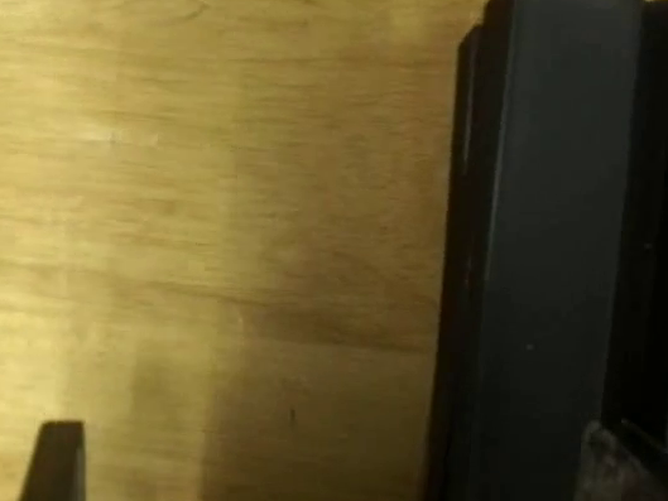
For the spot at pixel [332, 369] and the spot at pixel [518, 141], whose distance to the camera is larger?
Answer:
the spot at pixel [332, 369]
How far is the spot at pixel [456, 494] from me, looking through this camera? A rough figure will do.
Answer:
20 centimetres
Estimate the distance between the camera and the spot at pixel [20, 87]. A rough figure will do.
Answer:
23 centimetres
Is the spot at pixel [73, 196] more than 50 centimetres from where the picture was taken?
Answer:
no
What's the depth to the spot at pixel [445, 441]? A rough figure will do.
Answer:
21 centimetres
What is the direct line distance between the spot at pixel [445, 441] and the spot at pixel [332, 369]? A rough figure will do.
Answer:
4 centimetres
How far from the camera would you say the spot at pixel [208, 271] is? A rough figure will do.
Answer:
23 centimetres
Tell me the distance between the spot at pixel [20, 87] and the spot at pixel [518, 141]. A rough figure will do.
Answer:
12 centimetres
